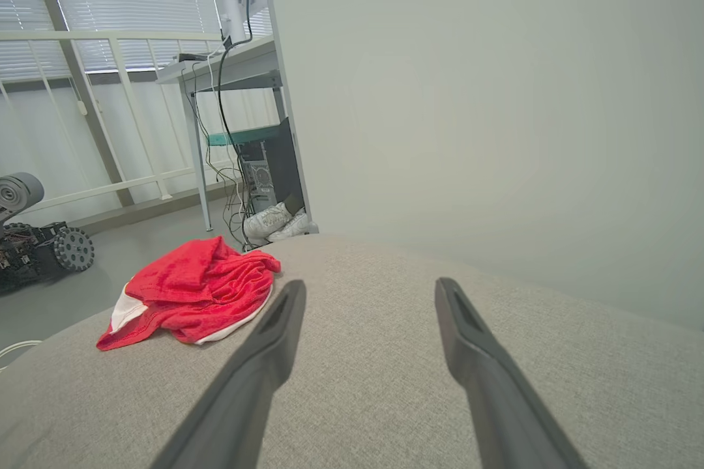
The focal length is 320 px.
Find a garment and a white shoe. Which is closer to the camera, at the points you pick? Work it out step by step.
Garment: at (197, 294), depth: about 33.9 cm
White shoe: at (264, 222), depth: about 129.7 cm
Depths: 33.9 < 129.7
Closer to the camera: garment
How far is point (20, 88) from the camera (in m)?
1.528
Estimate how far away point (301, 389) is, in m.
0.237
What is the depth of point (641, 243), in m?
0.486
